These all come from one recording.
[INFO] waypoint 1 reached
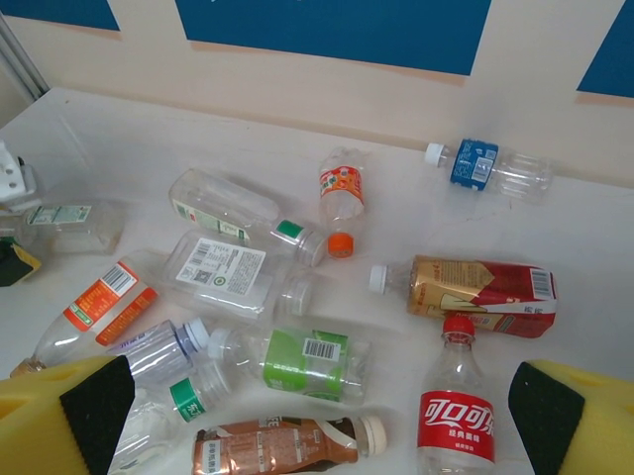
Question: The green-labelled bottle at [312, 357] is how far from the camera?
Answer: ~356 mm

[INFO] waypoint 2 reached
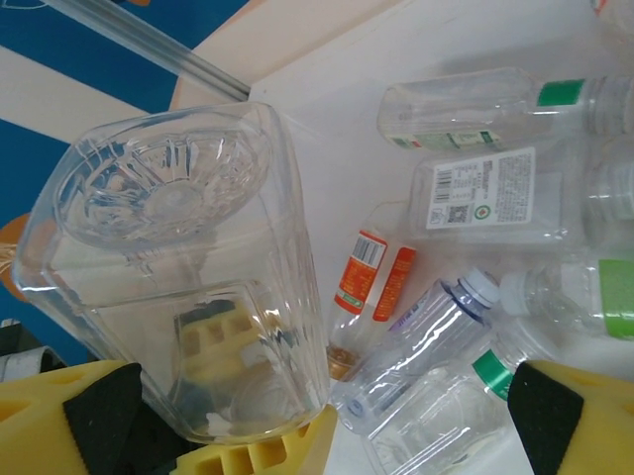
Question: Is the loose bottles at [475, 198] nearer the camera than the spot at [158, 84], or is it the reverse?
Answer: the loose bottles at [475, 198]

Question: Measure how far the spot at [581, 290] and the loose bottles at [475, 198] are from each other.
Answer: ~102 mm

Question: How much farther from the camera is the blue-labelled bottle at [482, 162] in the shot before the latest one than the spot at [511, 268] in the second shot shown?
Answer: 174 mm

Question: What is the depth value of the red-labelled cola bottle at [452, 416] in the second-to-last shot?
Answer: ~317 mm

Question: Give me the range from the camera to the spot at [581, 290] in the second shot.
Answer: ~236 mm

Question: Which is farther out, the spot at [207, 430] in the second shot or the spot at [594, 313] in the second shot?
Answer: the spot at [594, 313] in the second shot

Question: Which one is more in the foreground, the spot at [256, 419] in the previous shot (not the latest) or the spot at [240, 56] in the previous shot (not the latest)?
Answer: the spot at [256, 419] in the previous shot (not the latest)

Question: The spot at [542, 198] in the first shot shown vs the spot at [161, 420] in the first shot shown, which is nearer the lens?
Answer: the spot at [161, 420] in the first shot shown

